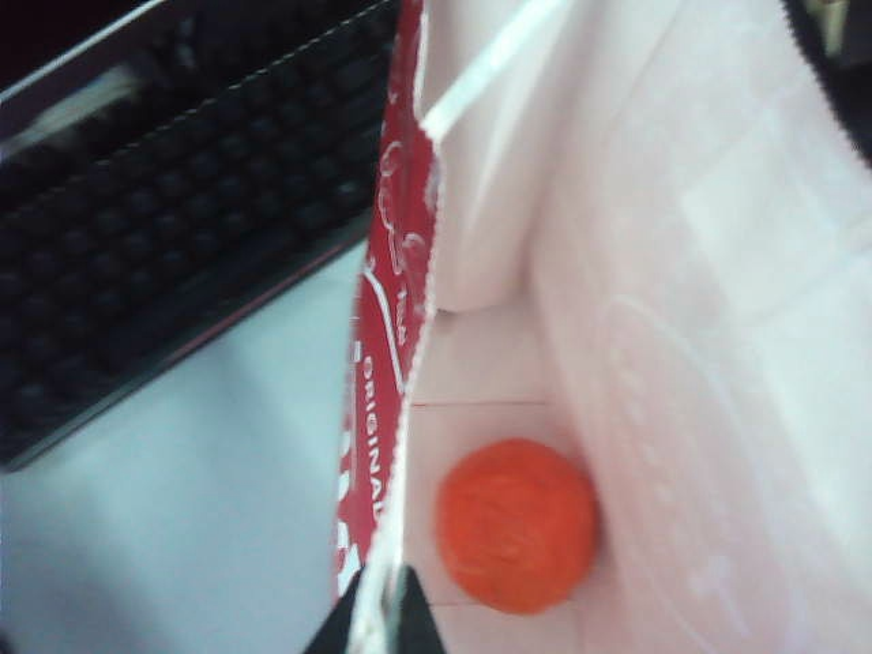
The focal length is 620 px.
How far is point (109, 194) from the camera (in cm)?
34.4
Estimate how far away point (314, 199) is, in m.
0.355
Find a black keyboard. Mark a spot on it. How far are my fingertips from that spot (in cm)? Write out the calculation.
Where the fingertips would meet: pixel (387, 576), depth ≈ 9.5 cm
Black keyboard: pixel (177, 232), depth ≈ 34.2 cm
Forward = object depth − fingertip depth = 34.2 − 9.5 = 24.7 cm
Right of the fingertips ≈ -13.9 cm
Down from the fingertips ≈ -9.1 cm
Straight-line distance = √(forward² + right² + down²) = √(24.7² + (-13.9)² + (-9.1)²) = 29.8 cm
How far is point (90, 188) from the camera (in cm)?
34.4
